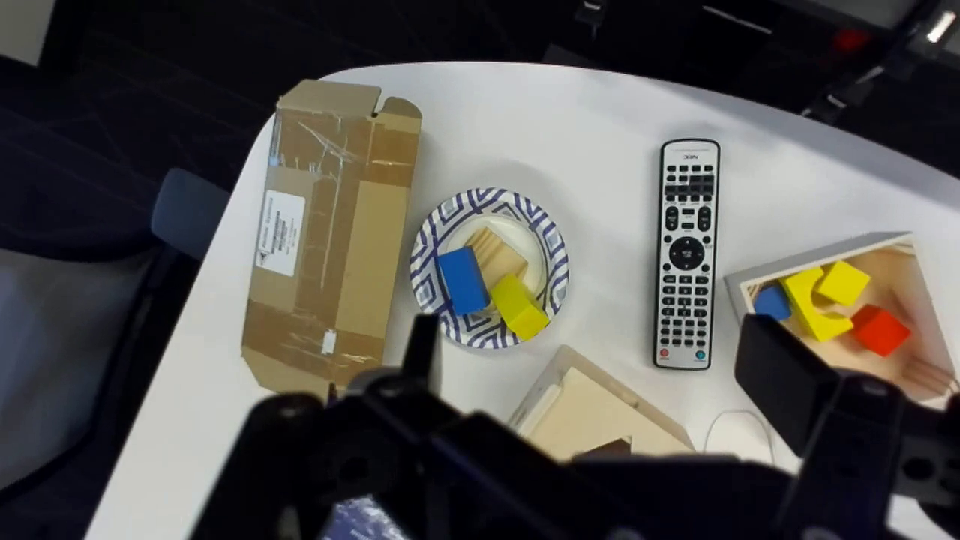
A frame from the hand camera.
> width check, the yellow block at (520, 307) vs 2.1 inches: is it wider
no
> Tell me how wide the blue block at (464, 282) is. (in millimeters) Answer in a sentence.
The blue block at (464, 282) measures 35 millimeters across.
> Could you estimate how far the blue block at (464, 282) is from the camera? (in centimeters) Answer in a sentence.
Looking through the camera, the blue block at (464, 282) is about 50.7 centimeters away.
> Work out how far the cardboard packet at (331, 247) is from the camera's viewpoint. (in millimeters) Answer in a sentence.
From the viewpoint of this photo, the cardboard packet at (331, 247) is 493 millimeters away.
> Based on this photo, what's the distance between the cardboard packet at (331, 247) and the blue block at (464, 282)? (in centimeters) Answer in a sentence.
A string stretched from the cardboard packet at (331, 247) to the blue block at (464, 282) would measure 12.4 centimeters.
